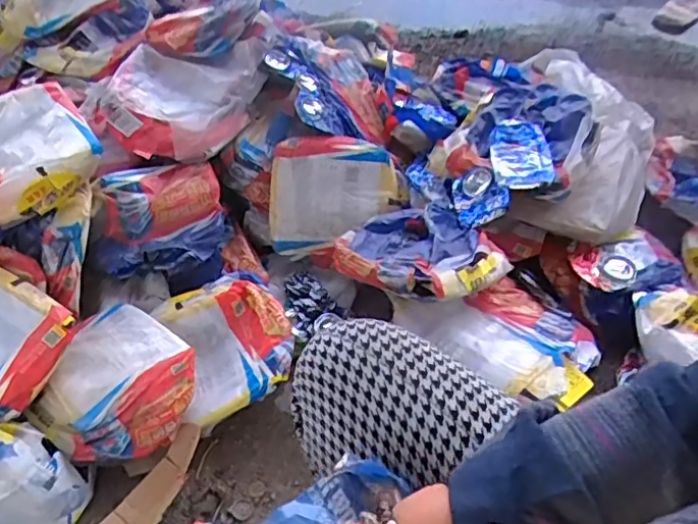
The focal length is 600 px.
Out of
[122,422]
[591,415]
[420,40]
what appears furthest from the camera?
[420,40]

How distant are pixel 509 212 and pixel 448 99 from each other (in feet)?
1.19

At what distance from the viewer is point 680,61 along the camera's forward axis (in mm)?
1678

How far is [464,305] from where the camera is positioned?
95.5 centimetres

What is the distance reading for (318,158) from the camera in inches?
43.91

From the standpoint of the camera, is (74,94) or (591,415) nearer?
(591,415)

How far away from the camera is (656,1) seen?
6.217 feet

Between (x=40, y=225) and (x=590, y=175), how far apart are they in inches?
38.79

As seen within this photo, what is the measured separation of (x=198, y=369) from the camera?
0.98m

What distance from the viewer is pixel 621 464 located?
359mm

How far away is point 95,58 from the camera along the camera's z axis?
1.21 m

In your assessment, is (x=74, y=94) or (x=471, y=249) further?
(x=74, y=94)

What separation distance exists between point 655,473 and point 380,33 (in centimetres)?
122.0

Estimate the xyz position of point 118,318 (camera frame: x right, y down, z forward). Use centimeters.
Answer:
(-39.2, 9.6, 99.6)

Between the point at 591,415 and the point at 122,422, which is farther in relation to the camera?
the point at 122,422

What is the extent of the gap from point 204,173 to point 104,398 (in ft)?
1.42

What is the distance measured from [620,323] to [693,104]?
734 millimetres

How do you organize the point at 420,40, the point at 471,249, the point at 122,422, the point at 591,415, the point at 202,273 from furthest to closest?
the point at 420,40 → the point at 202,273 → the point at 471,249 → the point at 122,422 → the point at 591,415

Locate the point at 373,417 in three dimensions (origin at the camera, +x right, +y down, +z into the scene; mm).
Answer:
(19, 127, 491)

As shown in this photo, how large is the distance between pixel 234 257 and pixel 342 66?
1.516 feet

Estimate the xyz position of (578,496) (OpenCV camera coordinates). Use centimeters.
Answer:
(13.1, 13.5, 35.5)

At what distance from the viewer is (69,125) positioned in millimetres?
1008

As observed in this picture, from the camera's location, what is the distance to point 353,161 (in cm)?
111.5
